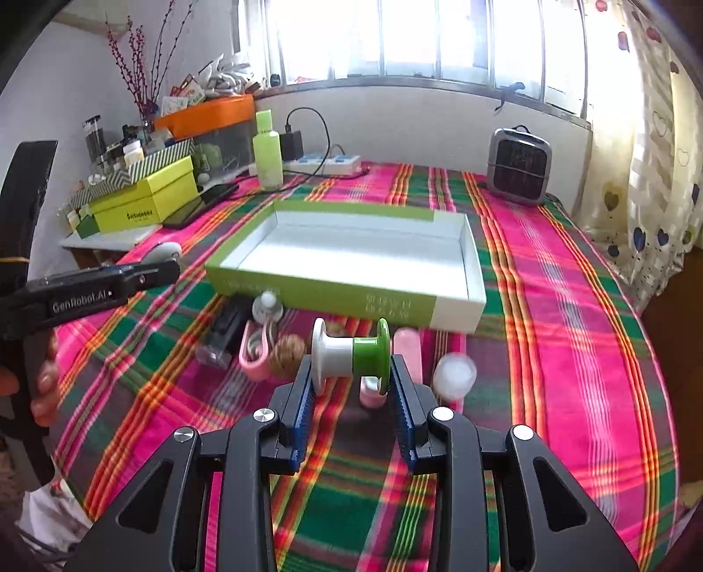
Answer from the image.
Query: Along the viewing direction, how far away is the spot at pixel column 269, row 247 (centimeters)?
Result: about 30.6 cm
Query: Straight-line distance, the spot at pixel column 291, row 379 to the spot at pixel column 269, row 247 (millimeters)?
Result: about 188 mm
